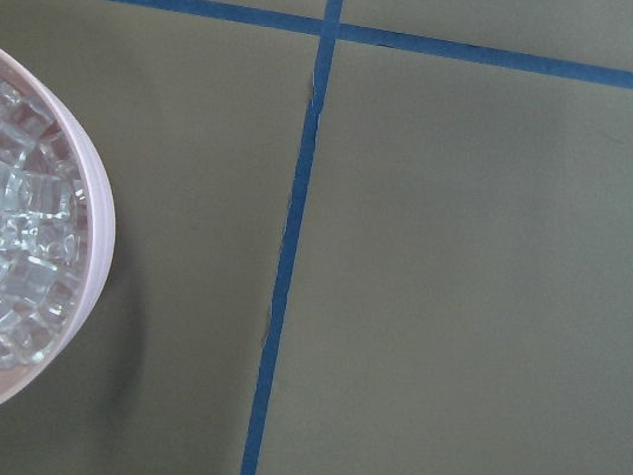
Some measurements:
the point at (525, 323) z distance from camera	34 centimeters
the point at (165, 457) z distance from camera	36 centimeters
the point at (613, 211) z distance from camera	34 centimeters
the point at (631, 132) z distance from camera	33 centimeters
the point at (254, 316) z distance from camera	35 centimeters
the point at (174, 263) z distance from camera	35 centimeters
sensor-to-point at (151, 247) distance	35 centimeters
